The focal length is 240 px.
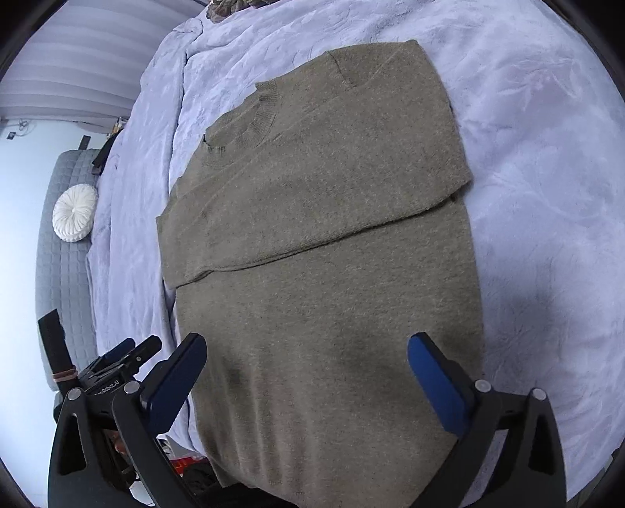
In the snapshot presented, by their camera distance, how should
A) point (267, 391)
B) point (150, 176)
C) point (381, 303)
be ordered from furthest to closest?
1. point (150, 176)
2. point (267, 391)
3. point (381, 303)

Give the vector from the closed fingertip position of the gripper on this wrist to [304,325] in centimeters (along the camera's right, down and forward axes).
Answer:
(-0.3, 1.0, 6.3)

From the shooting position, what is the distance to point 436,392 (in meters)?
0.076

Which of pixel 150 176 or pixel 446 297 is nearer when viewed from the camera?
pixel 446 297

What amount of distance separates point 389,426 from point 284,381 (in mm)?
99

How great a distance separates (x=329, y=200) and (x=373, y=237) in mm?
46

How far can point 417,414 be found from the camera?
0.442ft

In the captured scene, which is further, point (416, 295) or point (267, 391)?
point (267, 391)

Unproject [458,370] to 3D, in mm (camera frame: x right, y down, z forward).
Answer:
(58, 39, 73)

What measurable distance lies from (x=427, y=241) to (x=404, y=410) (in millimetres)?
120

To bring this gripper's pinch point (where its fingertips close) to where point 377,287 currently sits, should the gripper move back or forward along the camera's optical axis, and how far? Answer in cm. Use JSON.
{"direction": "forward", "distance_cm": 3.1}

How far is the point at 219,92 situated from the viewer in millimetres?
283

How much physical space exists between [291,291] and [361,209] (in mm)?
87

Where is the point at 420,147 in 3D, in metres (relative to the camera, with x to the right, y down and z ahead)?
(0.078, -0.083, 0.137)

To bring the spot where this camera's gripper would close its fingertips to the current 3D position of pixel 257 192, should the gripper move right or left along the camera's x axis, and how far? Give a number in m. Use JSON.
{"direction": "left", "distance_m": 0.049}

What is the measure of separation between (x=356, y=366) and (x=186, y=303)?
0.256 m

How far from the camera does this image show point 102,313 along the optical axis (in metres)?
0.783

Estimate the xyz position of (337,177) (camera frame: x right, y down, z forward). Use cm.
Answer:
(2.4, -7.0, 17.6)

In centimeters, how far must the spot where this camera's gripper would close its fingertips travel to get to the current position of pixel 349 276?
6.1

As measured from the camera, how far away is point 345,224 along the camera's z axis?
0.172 m

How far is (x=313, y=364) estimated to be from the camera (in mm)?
185

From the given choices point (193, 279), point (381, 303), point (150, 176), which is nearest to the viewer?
point (381, 303)

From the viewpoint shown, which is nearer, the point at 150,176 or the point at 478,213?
the point at 478,213

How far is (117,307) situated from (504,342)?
863 millimetres

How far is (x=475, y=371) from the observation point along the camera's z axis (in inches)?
4.55

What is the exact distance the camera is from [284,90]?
0.676 ft

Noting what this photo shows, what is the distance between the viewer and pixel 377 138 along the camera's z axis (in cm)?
15.6
